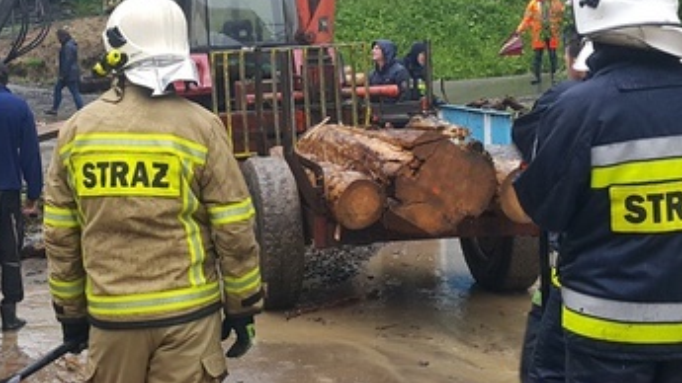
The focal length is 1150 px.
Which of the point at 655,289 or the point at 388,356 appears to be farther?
the point at 388,356

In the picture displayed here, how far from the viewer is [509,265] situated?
8324mm

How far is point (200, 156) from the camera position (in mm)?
3773

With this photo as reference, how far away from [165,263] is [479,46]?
19013mm

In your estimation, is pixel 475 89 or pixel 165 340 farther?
pixel 475 89

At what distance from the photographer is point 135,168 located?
3698 millimetres

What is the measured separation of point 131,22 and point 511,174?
391 centimetres

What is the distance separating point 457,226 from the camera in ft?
23.9

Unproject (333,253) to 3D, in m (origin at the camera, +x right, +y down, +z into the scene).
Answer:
(-0.08, 0.54, 10.21)

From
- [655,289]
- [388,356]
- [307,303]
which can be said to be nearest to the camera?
[655,289]

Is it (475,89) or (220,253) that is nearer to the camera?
(220,253)

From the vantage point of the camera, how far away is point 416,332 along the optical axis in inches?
302

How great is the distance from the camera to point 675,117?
3.44 metres

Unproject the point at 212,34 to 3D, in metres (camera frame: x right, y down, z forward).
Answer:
(-1.31, -1.60, 11.62)

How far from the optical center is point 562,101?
3.50m

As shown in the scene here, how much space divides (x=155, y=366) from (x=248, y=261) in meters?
0.47

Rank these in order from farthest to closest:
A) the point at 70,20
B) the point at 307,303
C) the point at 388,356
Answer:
the point at 70,20
the point at 307,303
the point at 388,356

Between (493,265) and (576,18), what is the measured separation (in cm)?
500

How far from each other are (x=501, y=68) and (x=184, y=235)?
17.9 metres

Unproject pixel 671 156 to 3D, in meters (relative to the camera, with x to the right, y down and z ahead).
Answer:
(0.94, -0.10, 3.41)

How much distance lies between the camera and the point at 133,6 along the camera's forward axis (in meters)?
3.88

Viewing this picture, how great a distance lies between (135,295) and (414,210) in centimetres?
370

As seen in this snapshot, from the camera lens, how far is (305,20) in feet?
39.7
